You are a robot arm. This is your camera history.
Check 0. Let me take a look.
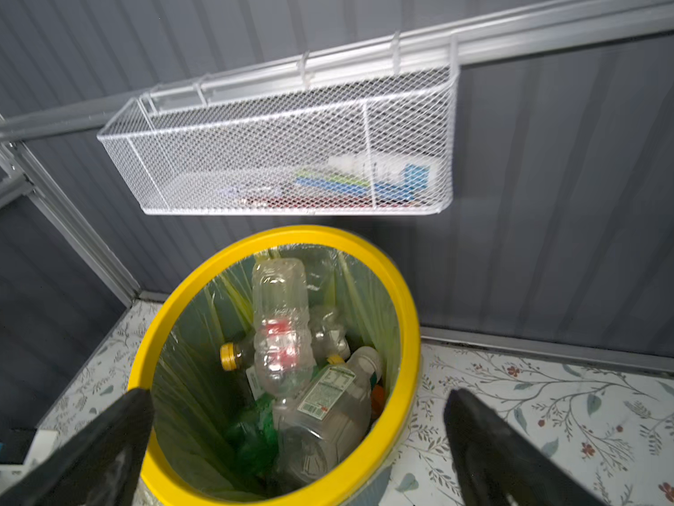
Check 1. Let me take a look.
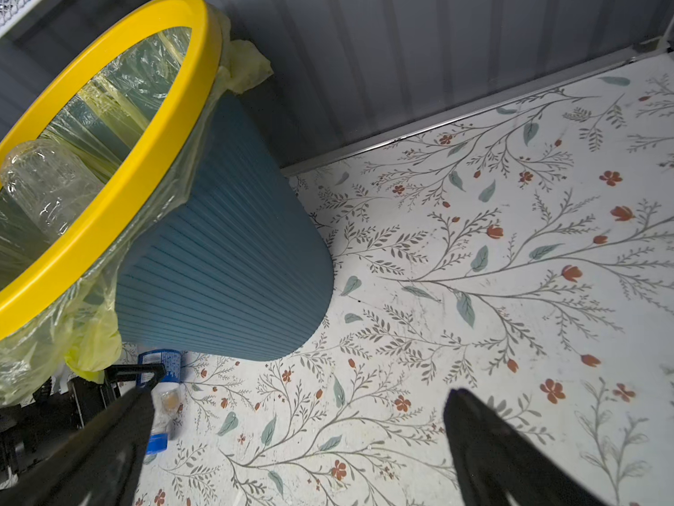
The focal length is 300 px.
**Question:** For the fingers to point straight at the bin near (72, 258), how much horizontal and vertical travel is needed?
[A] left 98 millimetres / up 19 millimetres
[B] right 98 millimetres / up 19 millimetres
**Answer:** A

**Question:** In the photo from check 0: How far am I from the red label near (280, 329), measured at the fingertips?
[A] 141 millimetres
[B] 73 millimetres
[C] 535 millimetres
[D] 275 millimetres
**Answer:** D

